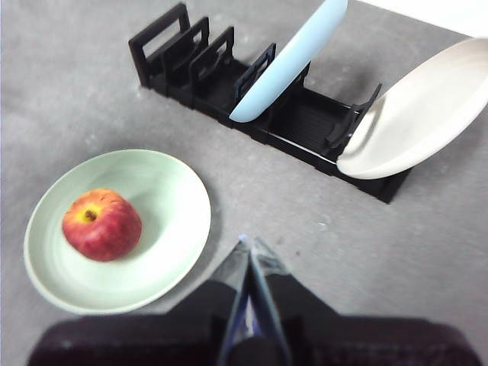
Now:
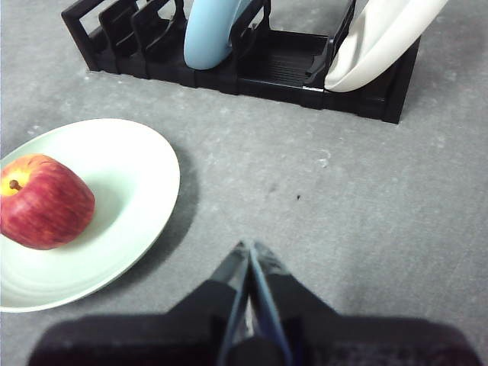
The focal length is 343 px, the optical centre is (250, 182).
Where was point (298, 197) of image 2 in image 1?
[298, 253]
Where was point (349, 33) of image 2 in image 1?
[369, 110]
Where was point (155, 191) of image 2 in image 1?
[188, 225]
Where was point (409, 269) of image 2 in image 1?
hidden
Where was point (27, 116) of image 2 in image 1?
[85, 123]
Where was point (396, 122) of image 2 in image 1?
[388, 202]
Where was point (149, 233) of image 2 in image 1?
[181, 264]
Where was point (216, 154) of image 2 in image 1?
[240, 199]
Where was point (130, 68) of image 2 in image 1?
[177, 96]
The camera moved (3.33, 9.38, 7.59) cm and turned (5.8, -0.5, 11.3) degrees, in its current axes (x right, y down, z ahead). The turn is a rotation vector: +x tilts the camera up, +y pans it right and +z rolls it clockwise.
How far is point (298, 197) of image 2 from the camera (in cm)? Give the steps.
Same point in image 1: (298, 253)
Lens distortion: small
Without the rotation = (298, 253) rotated by (-5.8, 0.5, -11.3) degrees = (319, 278)
Disparity in y = 278 - 197 = 81 px
Pixels from centre = 278 - 182 = 96 px
Depth = (focal length * move down - pixels from centre * move ahead) / disparity = (343 * 9.38 - 96 * 7.59) / 81 = (3217.34 - 728.64) / 81 = 2488.7 / 81 = 30.7 cm
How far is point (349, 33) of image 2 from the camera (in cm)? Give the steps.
Same point in image 1: (369, 110)
Lens distortion: small
Without the rotation = (369, 110) rotated by (-5.8, 0.5, -11.3) degrees = (357, 124)
Disparity in y = 124 - 33 = 91 px
Pixels from centre = 124 - 182 = -58 px
Depth = (focal length * move down - pixels from centre * move ahead) / disparity = (343 * 9.38 - (-58) * 7.59) / 91 = (3217.34 - (-440.22)) / 91 = 3657.56 / 91 = 40.2 cm
